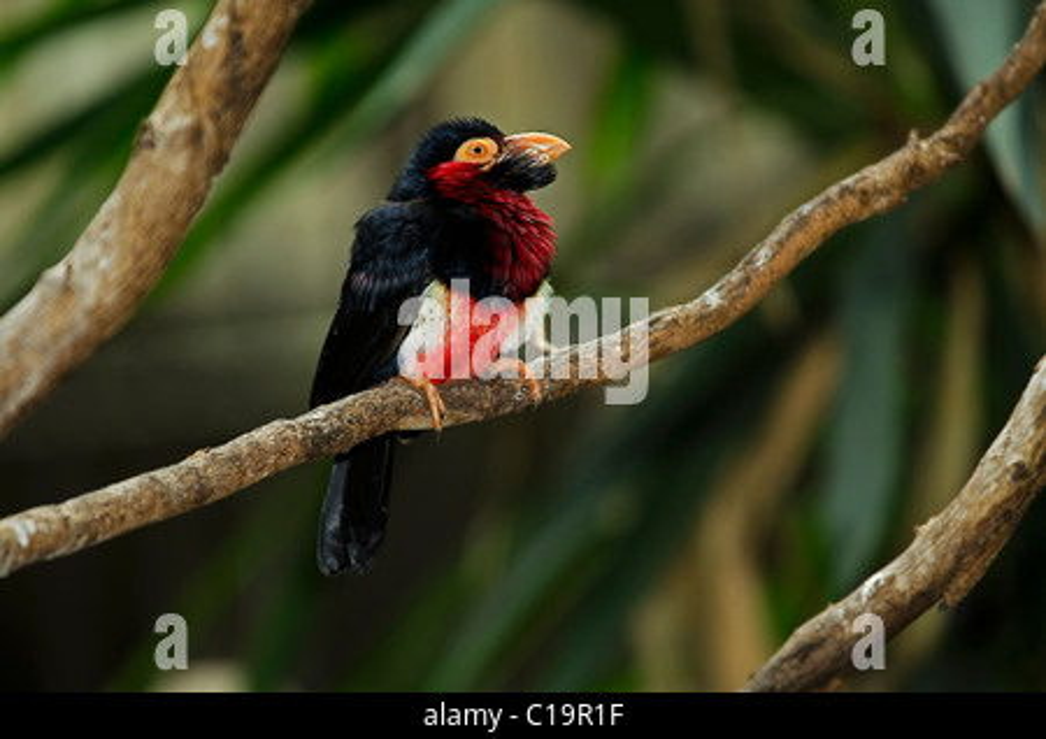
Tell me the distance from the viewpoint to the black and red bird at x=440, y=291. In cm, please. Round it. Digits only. 112
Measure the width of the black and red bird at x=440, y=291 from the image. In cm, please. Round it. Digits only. 10
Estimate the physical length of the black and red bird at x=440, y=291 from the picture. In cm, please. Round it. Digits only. 23
